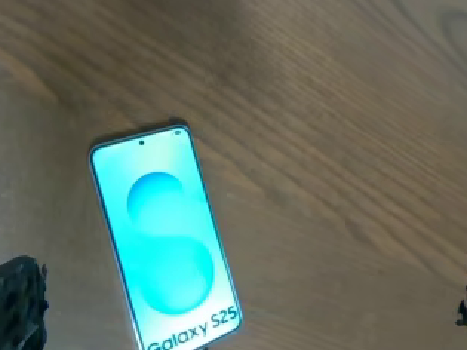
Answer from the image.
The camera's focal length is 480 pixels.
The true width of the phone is 2.7 inches.
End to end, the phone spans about 5.7 inches.
